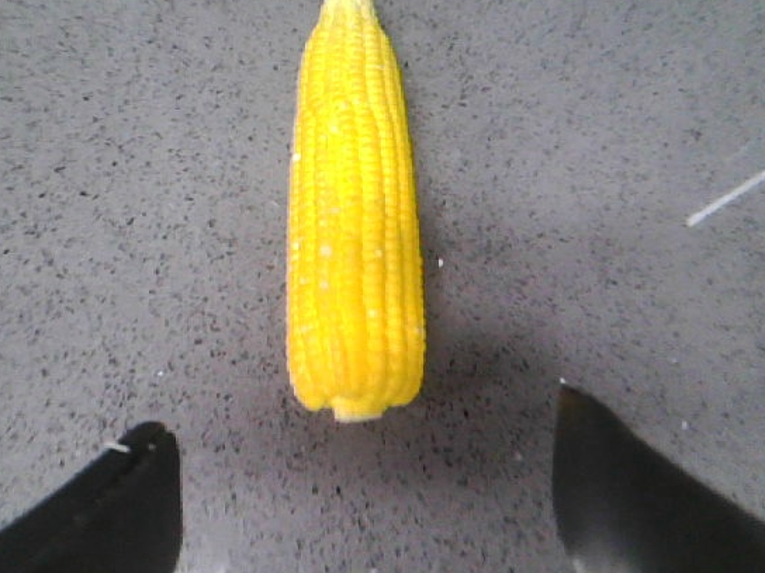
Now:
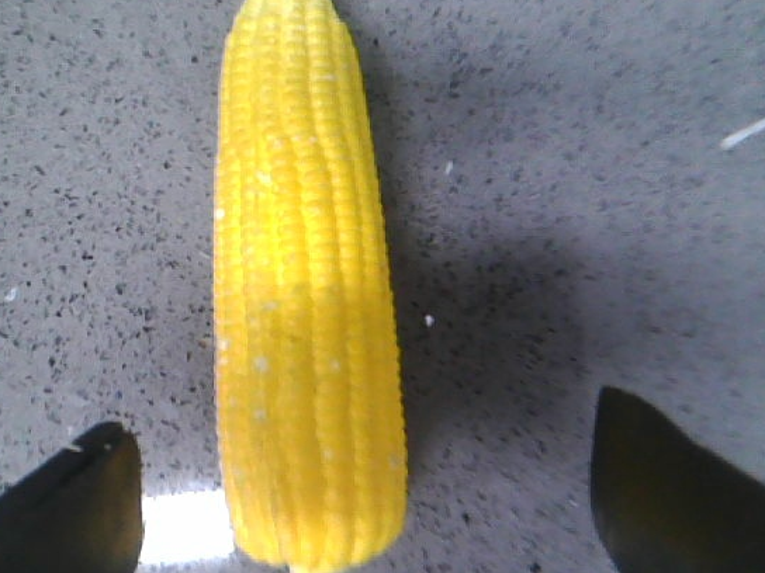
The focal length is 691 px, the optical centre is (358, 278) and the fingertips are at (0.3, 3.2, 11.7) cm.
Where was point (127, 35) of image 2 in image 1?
[227, 48]
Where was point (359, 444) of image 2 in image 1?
[393, 310]
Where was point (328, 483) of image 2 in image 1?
[370, 334]
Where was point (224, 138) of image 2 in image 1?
[302, 106]
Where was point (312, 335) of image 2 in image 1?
[362, 232]
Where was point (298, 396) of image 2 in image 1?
[352, 272]
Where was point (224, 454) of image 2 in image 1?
[292, 322]
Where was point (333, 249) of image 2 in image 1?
[380, 177]
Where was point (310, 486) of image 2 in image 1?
[358, 334]
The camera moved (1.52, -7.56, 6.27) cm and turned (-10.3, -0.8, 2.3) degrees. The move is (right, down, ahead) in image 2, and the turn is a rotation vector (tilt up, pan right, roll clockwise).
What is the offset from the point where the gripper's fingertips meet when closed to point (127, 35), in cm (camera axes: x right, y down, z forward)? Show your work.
Match in image 1: (227, 48)
Lens distortion: small
Without the rotation = (227, 48) rotated by (10.3, 0.8, -2.3) degrees = (214, -94)
Shift in y = -94 - 35 = -129 px
Pixels from centre = -94 - 278 = -372 px
Depth = (focal length * move down - pixels from centre * move ahead) / shift = (691 * (-7.56) - (-372) * 6.27) / (-129) = (-5223.96 - (-2332.44)) / (-129) = -2891.52 / (-129) = 22.4 cm
Right of the camera = (x - centre x) * depth / focal length = (127 - 358) * 22.4 / 691 = -7.5 cm
Down from the camera = (y - centre y) * depth / focal length = (35 - 278) * 22.4 / 691 = -7.9 cm
From the fingertips = (right, down, depth) - fingertips = (-7.5, -7.9, 22.4) - (0.3, 3.2, 11.7) = (-7.8, -11.1, 10.7) cm
If I closed now, would that point be between the fingertips? no
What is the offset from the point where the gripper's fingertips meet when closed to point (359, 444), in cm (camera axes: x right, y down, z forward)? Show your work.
Match in image 1: (393, 310)
Lens distortion: small
Without the rotation = (393, 310) rotated by (10.3, 0.8, -2.3) degrees = (402, 184)
Shift in y = 184 - 444 = -260 px
Pixels from centre = 184 - 278 = -94 px
Depth = (focal length * move down - pixels from centre * move ahead) / shift = (691 * (-7.56) - (-94) * 6.27) / (-260) = (-5223.96 - (-589.38)) / (-260) = -4634.58 / (-260) = 17.8 cm
Right of the camera = (x - centre x) * depth / focal length = (359 - 358) * 17.8 / 691 = 0.0 cm
Down from the camera = (y - centre y) * depth / focal length = (444 - 278) * 17.8 / 691 = 4.3 cm
From the fingertips = (right, down, depth) - fingertips = (0.0, 4.3, 17.8) - (0.3, 3.2, 11.7) = (-0.3, 1.1, 6.1) cm
If I closed now, would that point be between the fingertips? no
